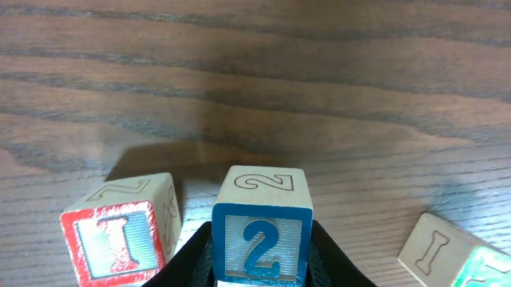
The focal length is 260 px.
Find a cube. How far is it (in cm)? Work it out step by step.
Pixel: (261, 224)
Edges: (212, 223), (311, 228)
Apparent size = √((311 − 212)² + (228 − 223)²) = 99 px
True size ≈ 3.0 cm
Depth = focal length × true size ÷ apparent size = 260 × 3.0 ÷ 99 = 7.9 cm
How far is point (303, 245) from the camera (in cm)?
7.9
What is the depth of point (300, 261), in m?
0.080
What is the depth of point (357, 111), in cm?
11.9
